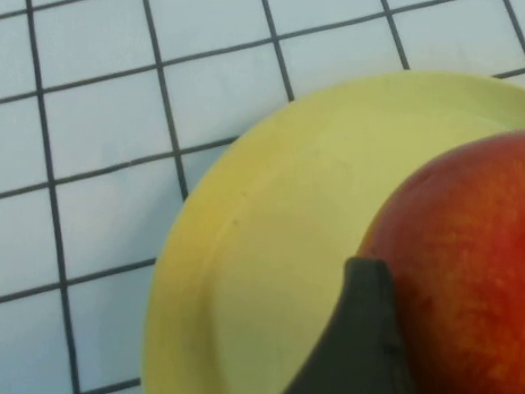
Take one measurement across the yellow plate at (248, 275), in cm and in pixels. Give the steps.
True size ≈ 15.8 cm
Edge pixels: (143, 365), (494, 80)
Size in the image = √((494 - 143)² + (365 - 80)²) = 452 px
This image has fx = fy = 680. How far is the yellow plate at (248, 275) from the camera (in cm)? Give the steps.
Distance = focal length × true size / size in the image = 680 × 15.8 / 452 = 23.8 cm
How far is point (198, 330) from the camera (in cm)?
24.2
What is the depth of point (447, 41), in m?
0.280
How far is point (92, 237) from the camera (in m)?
0.263
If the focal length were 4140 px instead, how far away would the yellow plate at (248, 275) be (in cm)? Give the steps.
Distance = focal length × true size / size in the image = 4140 × 15.8 / 452 = 144.7 cm
